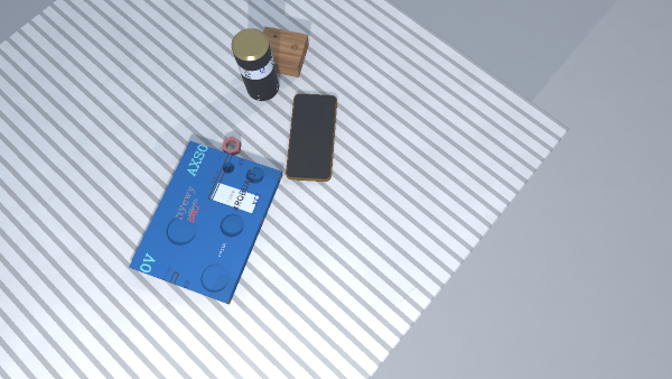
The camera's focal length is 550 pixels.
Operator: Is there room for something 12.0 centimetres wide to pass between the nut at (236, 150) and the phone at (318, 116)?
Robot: No.
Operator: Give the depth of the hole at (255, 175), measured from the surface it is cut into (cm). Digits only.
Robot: 1.0
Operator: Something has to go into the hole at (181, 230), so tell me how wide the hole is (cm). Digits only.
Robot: 4.4
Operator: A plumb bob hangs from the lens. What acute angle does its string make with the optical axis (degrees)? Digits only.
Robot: 17
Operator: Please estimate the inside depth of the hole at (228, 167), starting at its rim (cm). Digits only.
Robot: 1.5
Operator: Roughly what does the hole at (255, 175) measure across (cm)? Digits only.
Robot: 2.7
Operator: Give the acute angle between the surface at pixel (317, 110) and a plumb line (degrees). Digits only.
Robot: 90
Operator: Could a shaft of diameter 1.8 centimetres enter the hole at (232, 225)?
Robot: Yes.
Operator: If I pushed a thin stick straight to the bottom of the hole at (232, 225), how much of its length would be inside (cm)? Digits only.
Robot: 0.8
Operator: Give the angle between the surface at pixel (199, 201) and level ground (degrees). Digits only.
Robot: 0
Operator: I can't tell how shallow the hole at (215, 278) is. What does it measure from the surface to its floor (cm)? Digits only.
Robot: 0.4
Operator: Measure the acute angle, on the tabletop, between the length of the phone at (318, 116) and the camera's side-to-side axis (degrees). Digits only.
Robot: 86
